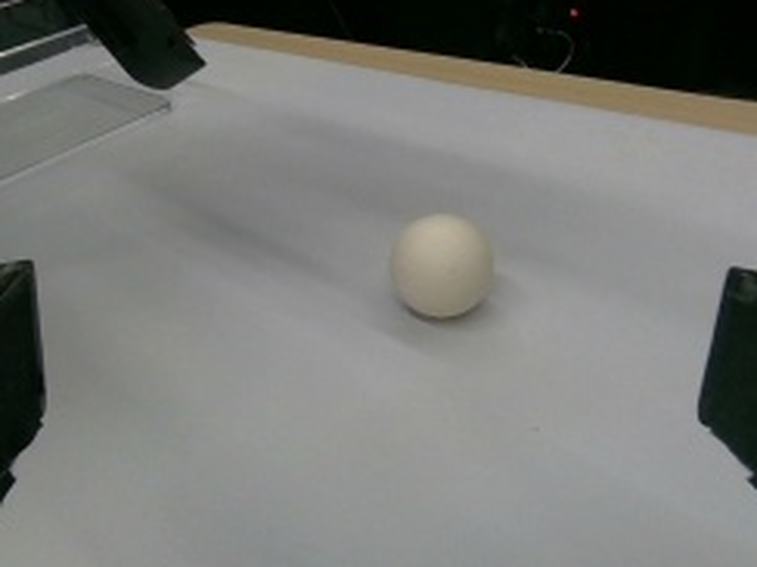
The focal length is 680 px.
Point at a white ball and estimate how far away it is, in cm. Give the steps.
Pixel: (442, 261)
Opposite edges: (442, 215), (442, 317)
Apparent size = 317 - 215 = 102 px
Physical size ~ 3.9 cm
Depth = focal length * physical size / apparent size = 680 * 3.9 / 102 = 26.0 cm
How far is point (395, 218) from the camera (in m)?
0.336
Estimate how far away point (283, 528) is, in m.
0.201
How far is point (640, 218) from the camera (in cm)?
30.7
